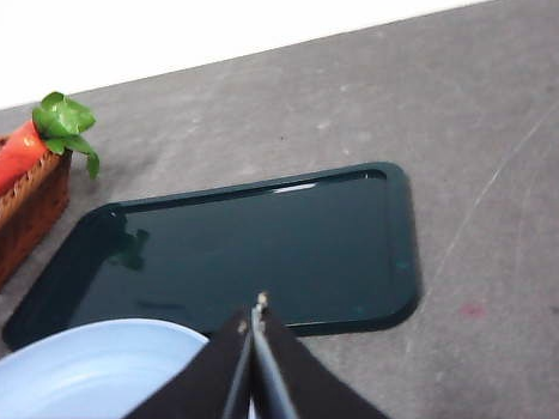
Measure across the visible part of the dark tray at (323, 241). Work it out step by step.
Physical size ≈ 26.6 cm
Edges: (36, 281), (414, 242)
Apparent size = √((414 − 36)² + (281 − 242)²) = 380 px
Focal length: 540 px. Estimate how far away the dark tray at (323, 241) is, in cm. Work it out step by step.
Depth = focal length × physical size ÷ apparent size = 540 × 26.6 ÷ 380 = 37.8 cm
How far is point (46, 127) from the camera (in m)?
0.454
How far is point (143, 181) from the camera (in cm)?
50.3
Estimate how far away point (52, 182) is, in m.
0.450
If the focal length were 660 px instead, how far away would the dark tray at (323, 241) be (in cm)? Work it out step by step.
Depth = focal length × physical size ÷ apparent size = 660 × 26.6 ÷ 380 = 46.2 cm
